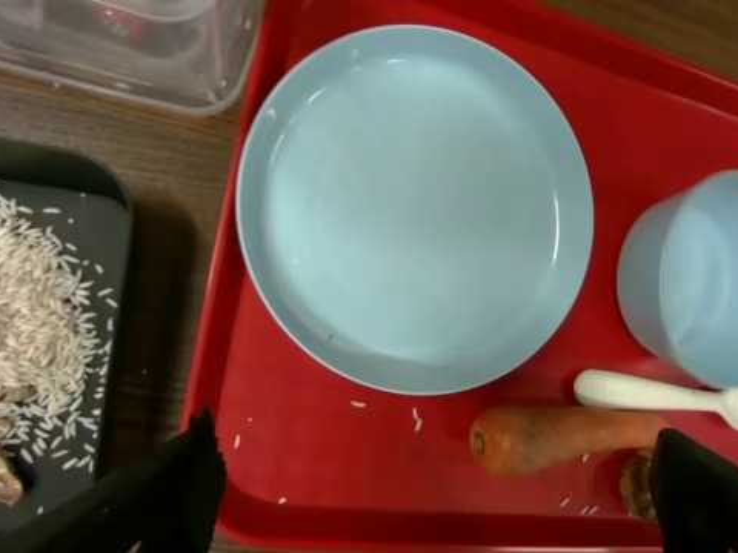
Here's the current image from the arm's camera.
Measured sideways from the fingers, the position of the carrot is 2.6 in to the right.
The approach depth from the fingertips to the carrot is about 4.9 in.
I need to move sideways to line up with the black tray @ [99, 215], and the move is 6.0 in to the left.
